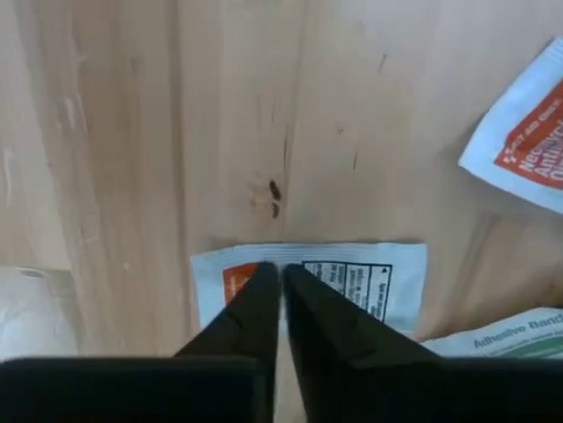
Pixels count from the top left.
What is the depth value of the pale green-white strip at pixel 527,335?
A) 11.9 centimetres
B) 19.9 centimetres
A)
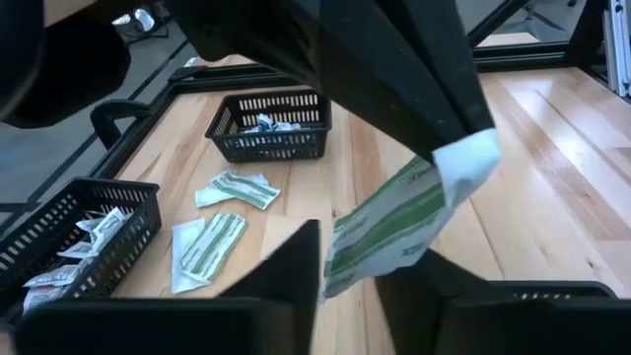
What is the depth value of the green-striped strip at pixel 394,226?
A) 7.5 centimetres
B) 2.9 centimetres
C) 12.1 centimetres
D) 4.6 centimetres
A)
